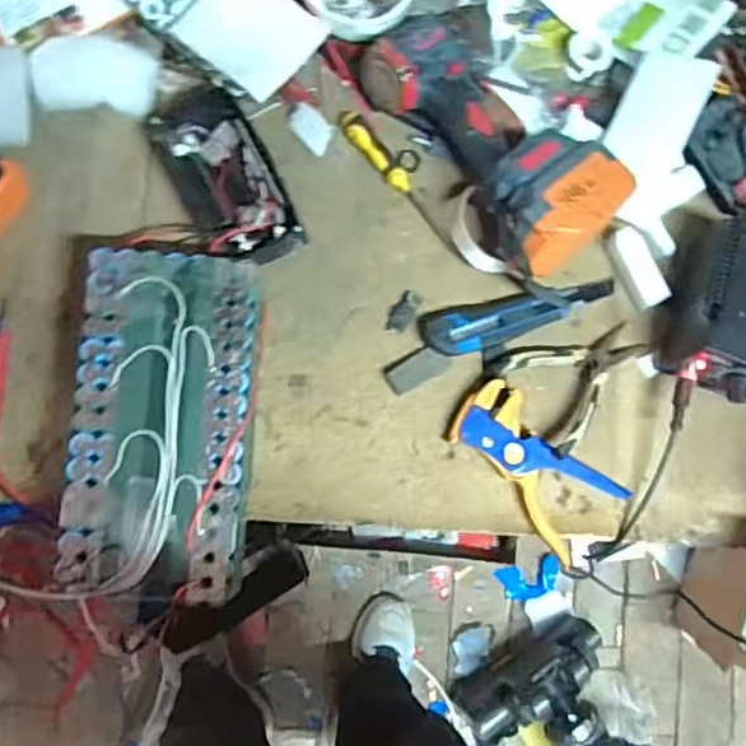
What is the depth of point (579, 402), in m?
0.658
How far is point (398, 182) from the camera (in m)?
0.672
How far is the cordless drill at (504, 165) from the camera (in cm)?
65.8
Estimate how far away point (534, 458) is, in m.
0.645
